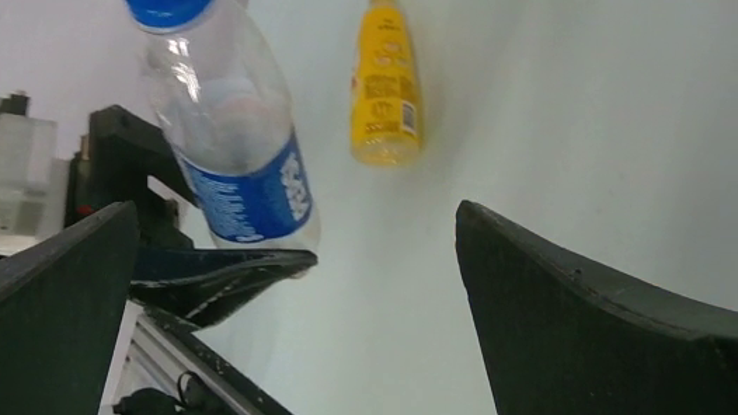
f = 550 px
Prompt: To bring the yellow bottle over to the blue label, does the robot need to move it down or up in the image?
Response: down

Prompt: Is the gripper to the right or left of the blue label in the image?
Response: right

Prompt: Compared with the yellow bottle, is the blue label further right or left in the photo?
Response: left

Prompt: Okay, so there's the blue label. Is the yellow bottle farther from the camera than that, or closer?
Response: farther

